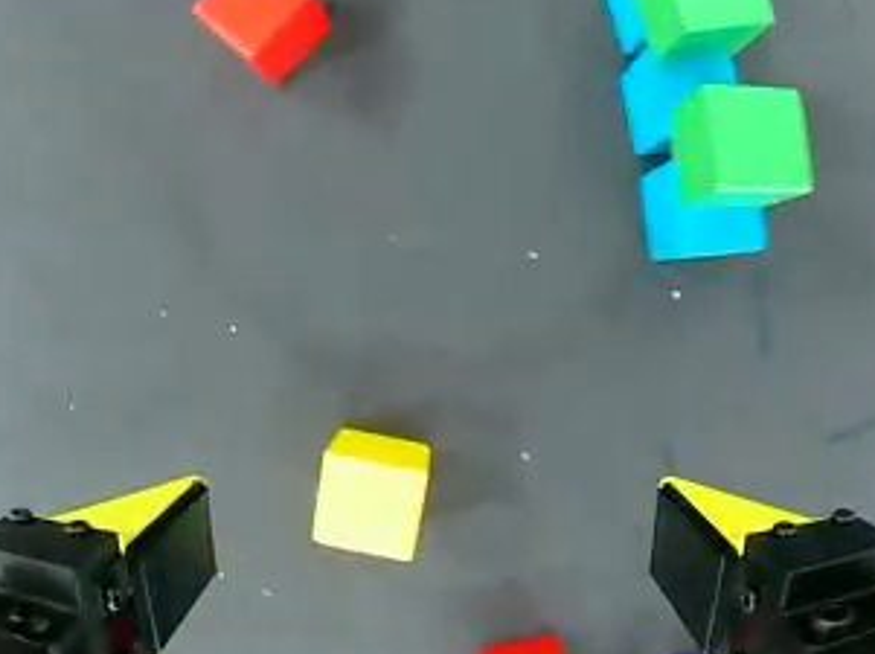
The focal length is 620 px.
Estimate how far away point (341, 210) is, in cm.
20.2
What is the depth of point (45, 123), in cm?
20.2
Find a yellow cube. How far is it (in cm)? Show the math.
Location: (373, 475)
Edge pixels: (321, 484), (421, 504)
Apparent size = sqrt((421 - 321)**2 + (504 - 484)**2) = 102 px
Physical size ~ 2.9 cm
Depth = focal length * physical size / apparent size = 620 * 2.9 / 102 = 17.6 cm
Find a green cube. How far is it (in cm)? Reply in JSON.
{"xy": [742, 140], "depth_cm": 14.5}
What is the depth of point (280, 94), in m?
0.203
